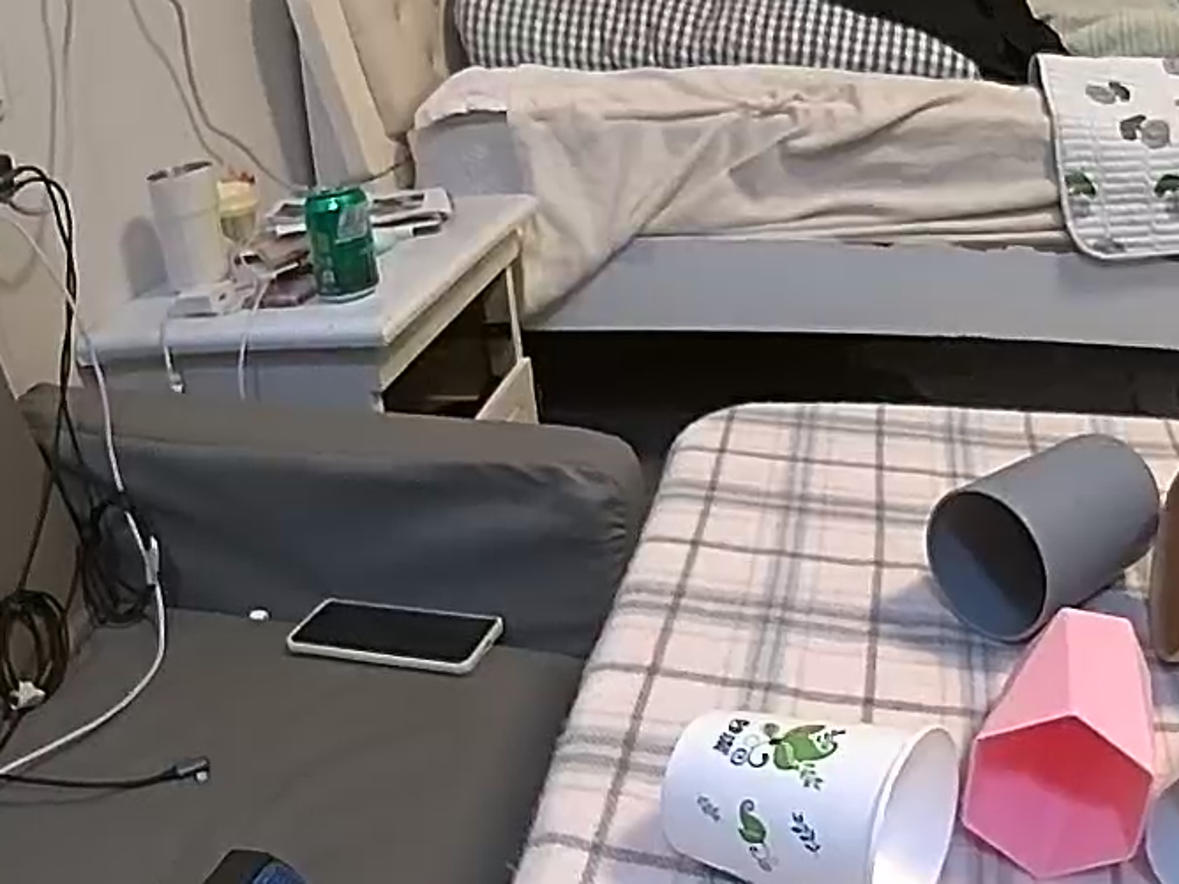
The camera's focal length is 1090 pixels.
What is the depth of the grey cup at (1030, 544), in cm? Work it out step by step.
Physical size ≈ 11.4 cm
Edges: (939, 590), (1154, 482)
Size in the image = sqrt((1154 - 939)^2 + (590 - 482)^2) = 241 px
Depth = focal length * physical size / size in the image = 1090 * 11.4 / 241 = 51.6 cm
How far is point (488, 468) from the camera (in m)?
0.778
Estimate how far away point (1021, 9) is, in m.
1.523
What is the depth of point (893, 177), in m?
1.377
